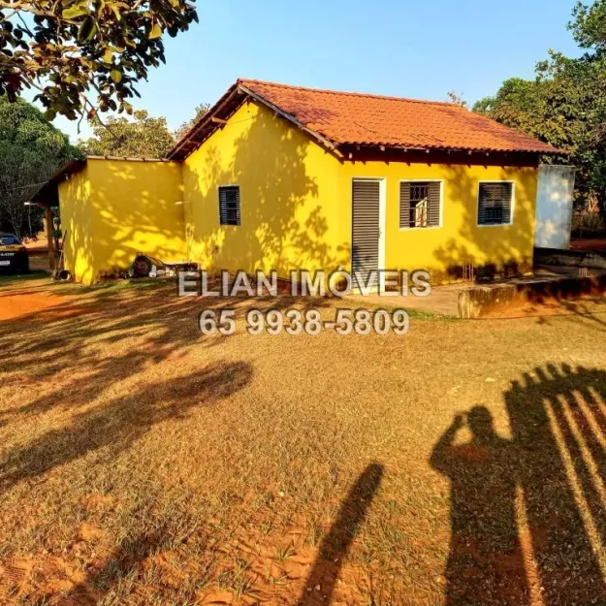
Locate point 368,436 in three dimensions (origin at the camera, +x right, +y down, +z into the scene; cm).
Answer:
(56, 114, 439)

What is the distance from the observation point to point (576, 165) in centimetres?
2043

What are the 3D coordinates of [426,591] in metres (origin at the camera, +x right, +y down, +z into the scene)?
(0.62, 1.46, 2.60)

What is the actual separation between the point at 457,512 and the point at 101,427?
312 centimetres

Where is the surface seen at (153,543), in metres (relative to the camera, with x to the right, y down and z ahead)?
(-0.87, 1.39, 2.99)

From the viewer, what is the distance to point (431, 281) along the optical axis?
1228 centimetres

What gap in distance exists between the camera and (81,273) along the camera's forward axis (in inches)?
604

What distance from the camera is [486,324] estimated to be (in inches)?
330

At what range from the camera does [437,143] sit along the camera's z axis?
37.0 feet

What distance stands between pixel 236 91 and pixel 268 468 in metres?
10.9

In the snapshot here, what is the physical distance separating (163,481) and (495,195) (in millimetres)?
11877

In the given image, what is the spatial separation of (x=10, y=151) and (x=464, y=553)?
27.7 metres

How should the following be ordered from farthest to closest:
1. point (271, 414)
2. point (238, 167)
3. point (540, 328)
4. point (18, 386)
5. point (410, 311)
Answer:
point (238, 167) → point (410, 311) → point (540, 328) → point (18, 386) → point (271, 414)

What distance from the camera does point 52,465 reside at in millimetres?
3918

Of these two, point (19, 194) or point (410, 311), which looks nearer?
point (410, 311)

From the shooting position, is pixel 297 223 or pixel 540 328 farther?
pixel 297 223

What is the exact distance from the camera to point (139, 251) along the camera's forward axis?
1512cm

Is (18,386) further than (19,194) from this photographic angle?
No

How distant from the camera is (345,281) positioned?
11035mm

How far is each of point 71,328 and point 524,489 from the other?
7.76 metres

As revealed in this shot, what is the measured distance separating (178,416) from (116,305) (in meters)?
6.88

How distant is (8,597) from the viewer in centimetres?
259

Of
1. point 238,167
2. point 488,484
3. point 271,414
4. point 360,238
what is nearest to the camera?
point 488,484
